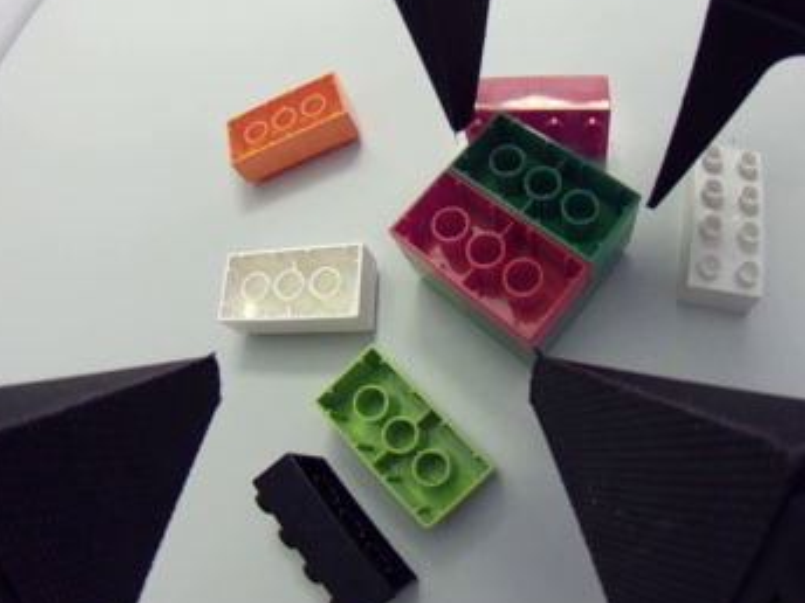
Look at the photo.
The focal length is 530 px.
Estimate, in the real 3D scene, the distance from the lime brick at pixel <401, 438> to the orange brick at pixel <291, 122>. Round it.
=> I get 16cm.
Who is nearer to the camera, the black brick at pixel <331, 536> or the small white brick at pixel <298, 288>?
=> The black brick is nearer.
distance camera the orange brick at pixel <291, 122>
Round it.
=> Roughly 25cm from the viewpoint.
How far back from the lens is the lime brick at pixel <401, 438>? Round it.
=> Approximately 18cm.
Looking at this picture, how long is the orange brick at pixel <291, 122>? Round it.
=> I'd put the orange brick at pixel <291, 122> at 6cm.
